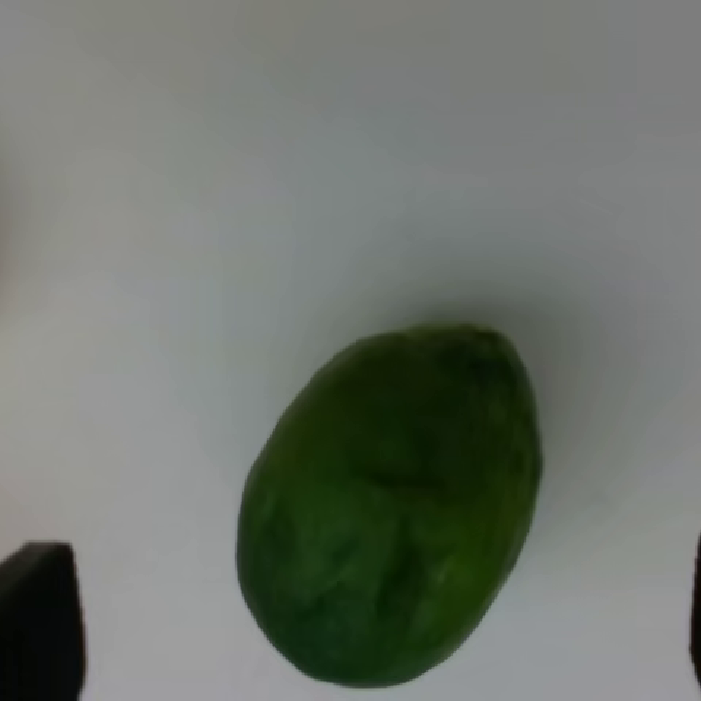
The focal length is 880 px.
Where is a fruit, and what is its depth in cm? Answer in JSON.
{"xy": [390, 495], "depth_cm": 16.2}
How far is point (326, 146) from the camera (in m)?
0.230
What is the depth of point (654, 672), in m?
0.225
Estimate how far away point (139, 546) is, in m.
0.243
